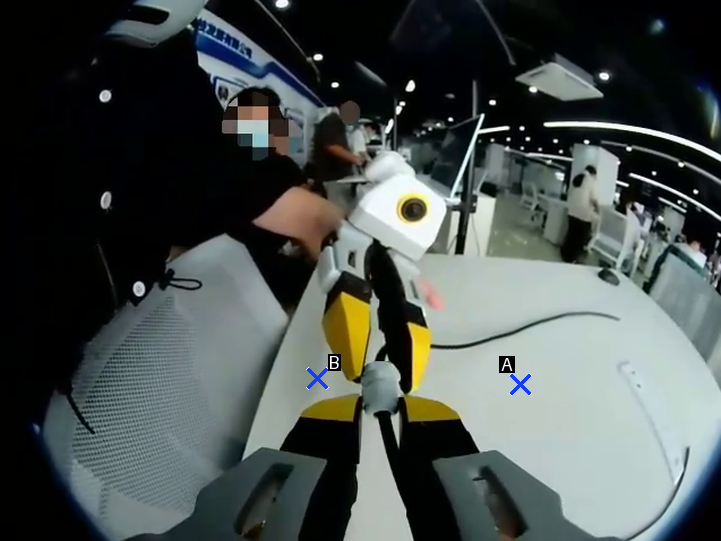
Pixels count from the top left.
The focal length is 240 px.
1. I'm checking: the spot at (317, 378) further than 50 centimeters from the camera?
no
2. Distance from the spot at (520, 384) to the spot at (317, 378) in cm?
about 26.9 centimeters
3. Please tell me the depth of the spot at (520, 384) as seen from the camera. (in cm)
about 24.2 centimeters
